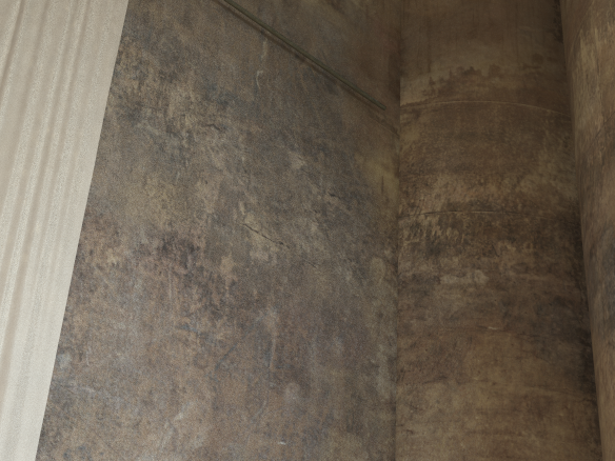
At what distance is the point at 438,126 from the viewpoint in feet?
37.6

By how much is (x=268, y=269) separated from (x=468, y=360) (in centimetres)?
237

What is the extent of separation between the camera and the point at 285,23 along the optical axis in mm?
10787

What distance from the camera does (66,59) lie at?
26.4 ft

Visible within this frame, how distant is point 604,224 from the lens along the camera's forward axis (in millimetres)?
9012

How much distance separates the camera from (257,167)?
9.52 m

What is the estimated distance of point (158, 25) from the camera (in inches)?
366

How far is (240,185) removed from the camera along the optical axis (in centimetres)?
924

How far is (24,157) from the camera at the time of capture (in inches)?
290

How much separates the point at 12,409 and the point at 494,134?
6.97 metres

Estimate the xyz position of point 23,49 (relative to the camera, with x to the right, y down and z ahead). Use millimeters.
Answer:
(-2378, -1507, 7788)

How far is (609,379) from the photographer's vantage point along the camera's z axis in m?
8.44

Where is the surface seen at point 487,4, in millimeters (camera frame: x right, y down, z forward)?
(2298, -2887, 12474)

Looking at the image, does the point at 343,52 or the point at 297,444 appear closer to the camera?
the point at 297,444

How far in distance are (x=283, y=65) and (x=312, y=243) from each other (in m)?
2.13

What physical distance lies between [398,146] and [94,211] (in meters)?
4.72

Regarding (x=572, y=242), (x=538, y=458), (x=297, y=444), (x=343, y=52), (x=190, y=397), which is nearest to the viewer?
(x=190, y=397)

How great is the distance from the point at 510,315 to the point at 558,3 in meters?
4.90

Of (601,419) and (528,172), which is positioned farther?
(528,172)

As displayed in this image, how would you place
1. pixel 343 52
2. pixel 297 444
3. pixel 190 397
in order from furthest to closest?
pixel 343 52
pixel 297 444
pixel 190 397

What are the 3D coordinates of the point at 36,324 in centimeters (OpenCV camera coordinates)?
(-205, 71, 686)

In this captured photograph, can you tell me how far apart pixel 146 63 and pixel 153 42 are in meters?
0.29
